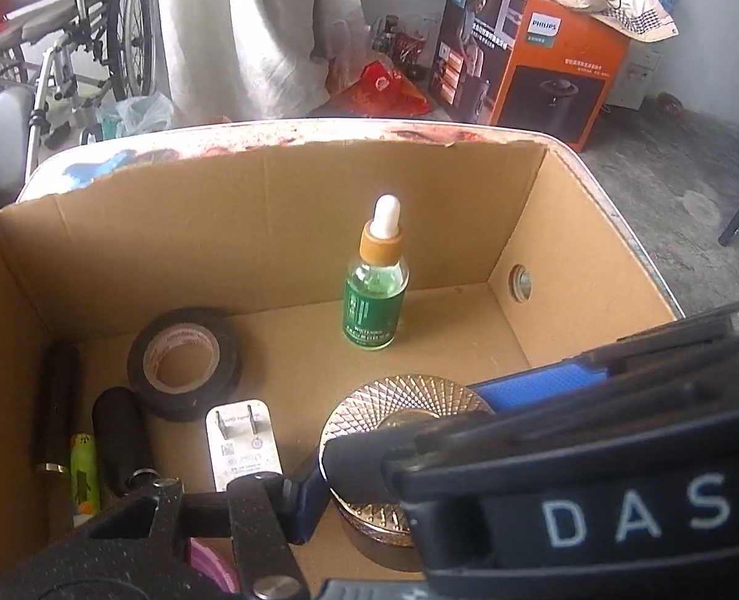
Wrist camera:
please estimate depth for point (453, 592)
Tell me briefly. Relative to the camera, point (453, 592) sits at a depth of 5.7 centimeters.
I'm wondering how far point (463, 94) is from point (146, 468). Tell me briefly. The actual distance between point (146, 468) and point (463, 94) is close to 142.5 centimeters.
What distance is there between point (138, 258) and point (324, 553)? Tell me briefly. Measured in 3D, the distance from point (138, 258) to point (324, 553) is 18.0 centimeters.
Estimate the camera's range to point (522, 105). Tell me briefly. Looking through the camera, point (522, 105) is about 121.6 centimeters away.
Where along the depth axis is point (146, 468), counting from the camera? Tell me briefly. Point (146, 468) appears at a camera distance of 19.8 centimeters.
